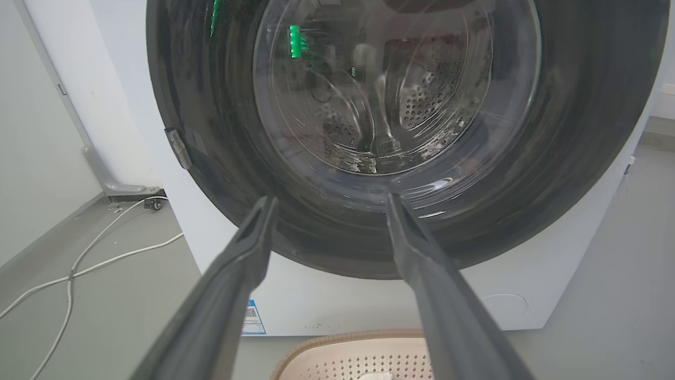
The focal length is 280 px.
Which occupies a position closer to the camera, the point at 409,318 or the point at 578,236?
the point at 578,236

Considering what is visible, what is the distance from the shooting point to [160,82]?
0.272 metres

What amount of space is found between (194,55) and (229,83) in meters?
0.042

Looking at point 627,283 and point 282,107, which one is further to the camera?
point 627,283

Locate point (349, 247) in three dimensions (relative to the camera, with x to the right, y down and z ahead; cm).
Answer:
(1.6, 7.8, 37.5)

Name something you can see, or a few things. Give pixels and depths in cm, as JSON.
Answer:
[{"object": "machine", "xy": [328, 307], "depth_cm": 48.8}]

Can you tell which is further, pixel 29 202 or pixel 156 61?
pixel 29 202

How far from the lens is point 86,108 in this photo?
0.925 m

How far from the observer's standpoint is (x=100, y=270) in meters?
0.803

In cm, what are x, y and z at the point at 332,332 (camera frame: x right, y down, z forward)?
(-1.1, 27.0, 52.6)

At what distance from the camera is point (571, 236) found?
39.2cm

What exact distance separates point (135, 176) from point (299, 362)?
1020 mm

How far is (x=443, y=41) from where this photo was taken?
30.4cm

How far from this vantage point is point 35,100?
31.98 inches

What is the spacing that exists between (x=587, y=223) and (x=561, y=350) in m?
0.297

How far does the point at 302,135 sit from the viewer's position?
1.170 ft

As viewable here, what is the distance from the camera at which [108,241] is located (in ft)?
3.000

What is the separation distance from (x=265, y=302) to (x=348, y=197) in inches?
10.10
